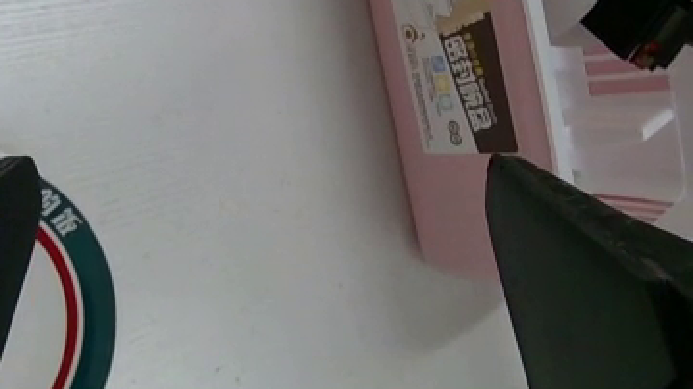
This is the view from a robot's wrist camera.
[INFO] lateral move to align with the label at column 464, row 70: Right by 0.127 m.
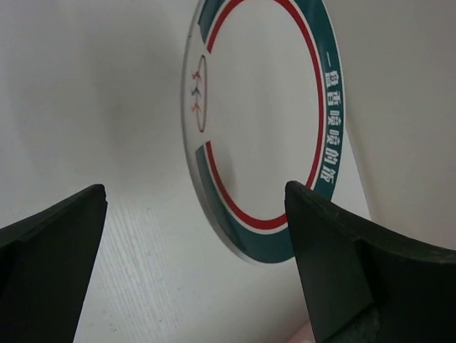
[INFO] lateral move to align with the plate at column 263, row 111: Right by 0.037 m.
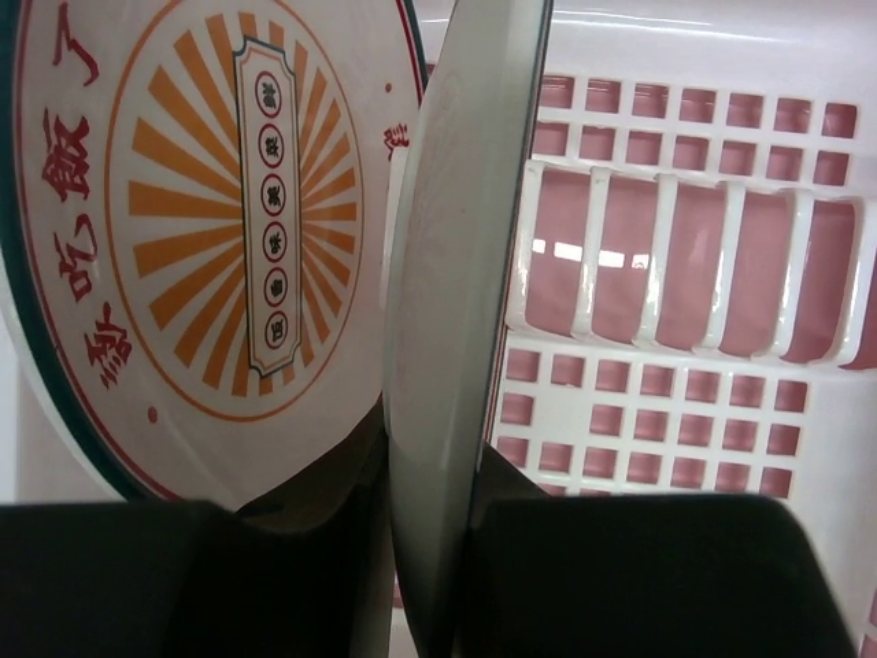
[INFO] lateral move to align with the upright plate at column 461, row 274: Right by 0.008 m.
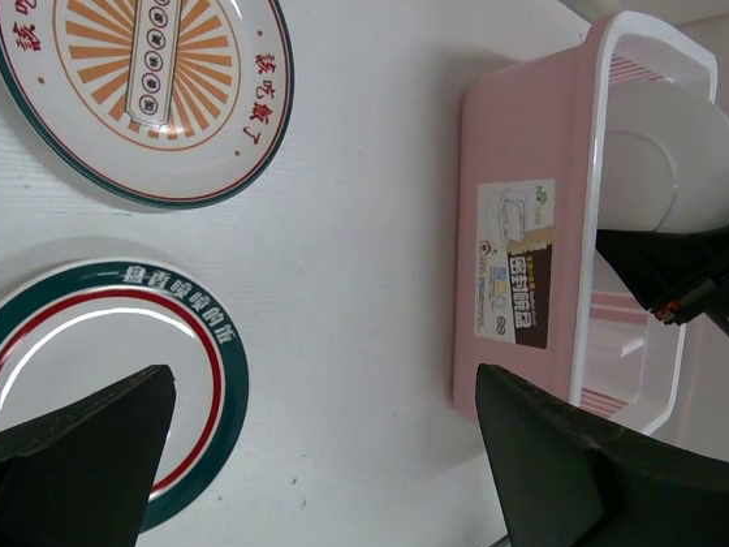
[INFO] lateral move to align with the green plate at column 91, row 344: Left by 0.141 m.
